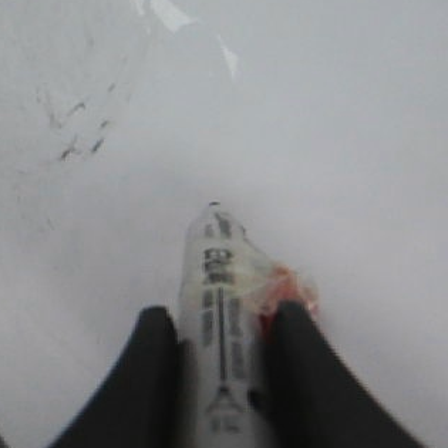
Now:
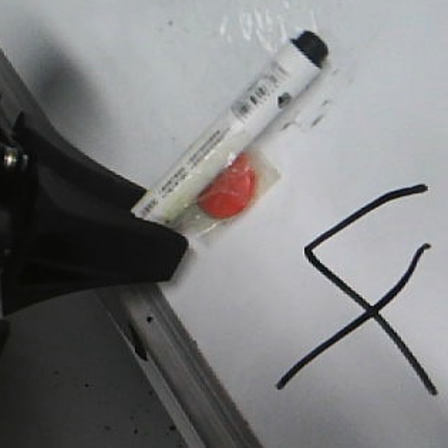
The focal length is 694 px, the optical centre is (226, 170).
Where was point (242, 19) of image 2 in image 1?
[8, 30]
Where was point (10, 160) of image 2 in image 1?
moved
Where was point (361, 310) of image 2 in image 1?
hidden
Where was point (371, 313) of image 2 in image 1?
hidden
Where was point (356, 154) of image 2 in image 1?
[140, 183]
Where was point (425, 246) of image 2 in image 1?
hidden
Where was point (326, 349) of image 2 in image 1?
hidden
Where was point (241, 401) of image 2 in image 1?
out of view
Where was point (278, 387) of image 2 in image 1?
out of view
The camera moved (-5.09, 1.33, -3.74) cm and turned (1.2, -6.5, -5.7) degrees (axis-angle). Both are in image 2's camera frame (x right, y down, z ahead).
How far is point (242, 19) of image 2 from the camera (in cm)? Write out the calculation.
In image 1: (8, 30)
Lens distortion: small
Without the rotation = (8, 30) rotated by (-1.2, 6.5, 5.7) degrees = (106, 32)
Parallax in x = 106 - 242 = -136 px
Pixels from centre = 106 - 226 = -120 px
Depth = (focal length · move right - pixels from centre · move ahead) / parallax = (694 · (-5.09) - (-120) · (-3.74)) / (-136) = (-3532.46 - 448.8) / (-136) = -3981.26 / (-136) = 29.3 cm
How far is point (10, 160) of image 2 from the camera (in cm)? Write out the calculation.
In image 1: it moved, so can't triangulate
Depth by eye ≈ 24.6 cm
